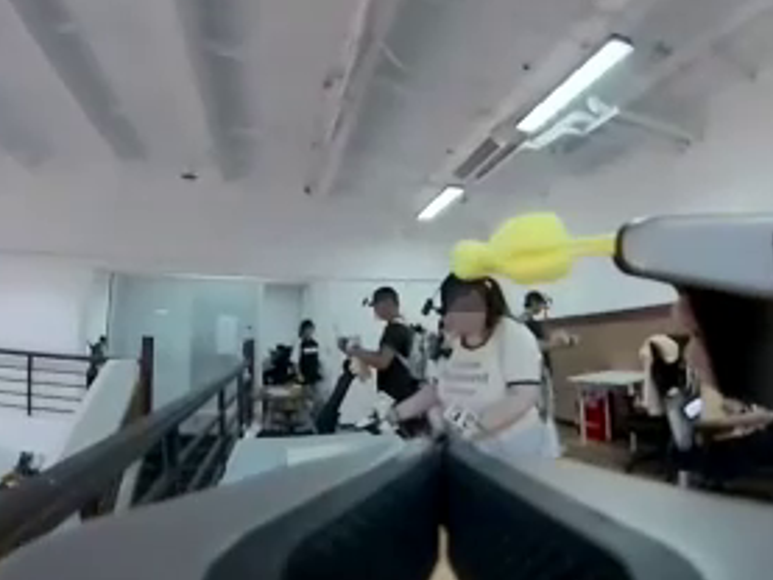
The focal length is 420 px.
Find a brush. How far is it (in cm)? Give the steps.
Position in the image: (509, 252)
Opposite edges: (533, 213), (533, 285)
Span in pixels = 285 - 213 = 72 px
Actual span ≈ 3.4 cm
Distance = focal length * actual span / span in pixels = 420 * 3.4 / 72 = 19.8 cm
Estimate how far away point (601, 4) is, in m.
2.66
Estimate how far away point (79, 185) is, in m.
4.87
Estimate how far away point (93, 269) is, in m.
5.04
